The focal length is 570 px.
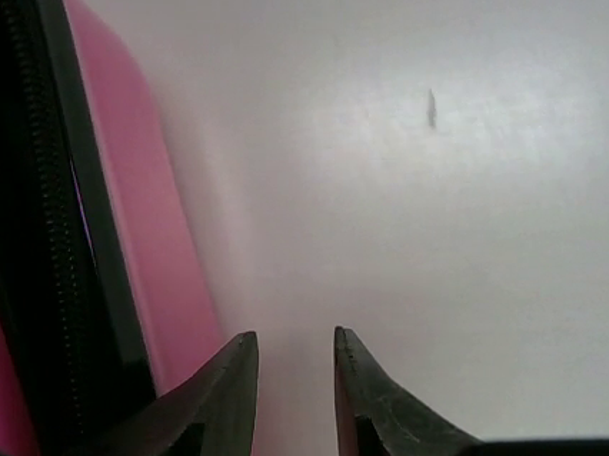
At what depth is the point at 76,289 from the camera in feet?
0.366

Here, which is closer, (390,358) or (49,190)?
(49,190)

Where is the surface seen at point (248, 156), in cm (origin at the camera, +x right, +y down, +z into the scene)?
(-2.2, -2.8, 22.9)

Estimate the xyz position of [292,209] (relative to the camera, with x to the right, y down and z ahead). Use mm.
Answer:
(-5, -7, 227)

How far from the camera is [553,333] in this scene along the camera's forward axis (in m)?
0.217

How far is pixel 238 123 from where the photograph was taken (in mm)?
230

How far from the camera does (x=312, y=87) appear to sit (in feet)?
0.744

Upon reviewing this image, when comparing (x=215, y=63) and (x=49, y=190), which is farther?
(x=215, y=63)

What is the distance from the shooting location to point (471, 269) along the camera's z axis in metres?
0.220

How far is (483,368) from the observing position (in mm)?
220

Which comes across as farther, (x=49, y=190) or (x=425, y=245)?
(x=425, y=245)

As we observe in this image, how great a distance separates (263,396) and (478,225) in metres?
0.110

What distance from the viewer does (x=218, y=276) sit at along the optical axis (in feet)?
0.755

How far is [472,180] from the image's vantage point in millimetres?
221

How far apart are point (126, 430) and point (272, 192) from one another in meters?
0.154

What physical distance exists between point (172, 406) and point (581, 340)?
18.1 centimetres

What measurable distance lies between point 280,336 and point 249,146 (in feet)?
0.254

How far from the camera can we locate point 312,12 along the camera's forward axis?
227 mm

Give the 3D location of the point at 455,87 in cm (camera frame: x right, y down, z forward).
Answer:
(5.9, -5.4, 22.2)

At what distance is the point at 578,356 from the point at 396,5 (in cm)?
15.5

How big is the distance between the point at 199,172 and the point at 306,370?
9.1 centimetres
